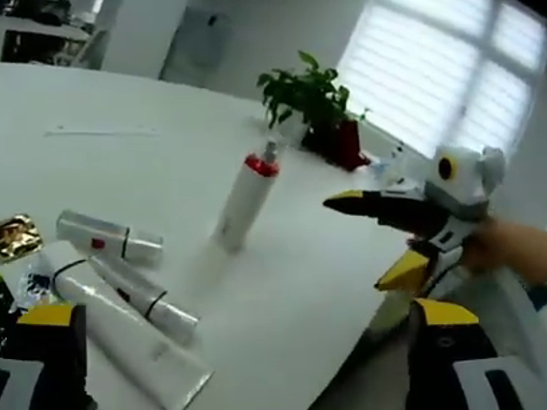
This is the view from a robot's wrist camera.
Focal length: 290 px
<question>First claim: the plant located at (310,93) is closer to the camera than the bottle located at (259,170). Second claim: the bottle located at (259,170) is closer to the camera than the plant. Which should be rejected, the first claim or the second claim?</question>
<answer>The first claim.</answer>
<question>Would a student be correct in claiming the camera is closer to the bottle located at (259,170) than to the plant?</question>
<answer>Yes.</answer>
